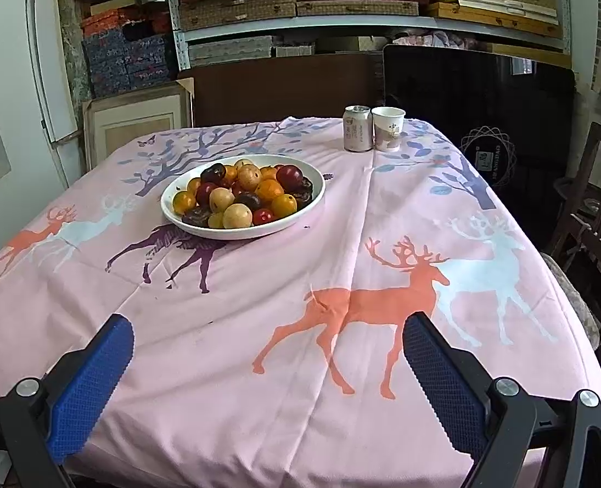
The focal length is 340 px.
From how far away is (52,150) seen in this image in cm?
132.4

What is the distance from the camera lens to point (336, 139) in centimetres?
76.9

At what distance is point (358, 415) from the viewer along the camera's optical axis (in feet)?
0.779

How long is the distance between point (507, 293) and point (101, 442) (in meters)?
0.425

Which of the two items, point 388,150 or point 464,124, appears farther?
point 464,124

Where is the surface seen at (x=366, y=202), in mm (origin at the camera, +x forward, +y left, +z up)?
(518, -104, 64)

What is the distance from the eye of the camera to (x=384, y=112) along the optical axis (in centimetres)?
66.1

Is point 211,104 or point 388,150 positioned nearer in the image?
point 388,150

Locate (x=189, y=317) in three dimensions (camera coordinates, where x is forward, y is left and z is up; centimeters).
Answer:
(34.2, 11.7, -8.0)

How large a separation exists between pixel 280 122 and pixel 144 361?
29.98 inches

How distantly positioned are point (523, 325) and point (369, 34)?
1.482 meters

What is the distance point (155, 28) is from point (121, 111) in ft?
1.658

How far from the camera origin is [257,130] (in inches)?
33.21

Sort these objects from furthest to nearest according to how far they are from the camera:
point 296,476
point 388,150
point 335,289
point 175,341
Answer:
point 388,150 → point 335,289 → point 175,341 → point 296,476

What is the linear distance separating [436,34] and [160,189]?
136.5 centimetres

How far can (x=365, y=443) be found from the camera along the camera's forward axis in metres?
0.215

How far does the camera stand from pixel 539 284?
32.2 centimetres

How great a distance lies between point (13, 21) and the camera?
862 mm

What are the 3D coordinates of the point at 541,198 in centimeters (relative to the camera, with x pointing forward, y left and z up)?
(134.8, -119.7, 19.8)

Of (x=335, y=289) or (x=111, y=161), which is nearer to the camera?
(x=335, y=289)

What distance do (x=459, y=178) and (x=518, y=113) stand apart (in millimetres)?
1063

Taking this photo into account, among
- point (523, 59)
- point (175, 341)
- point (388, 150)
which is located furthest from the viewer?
point (523, 59)

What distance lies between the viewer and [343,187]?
56.9 centimetres
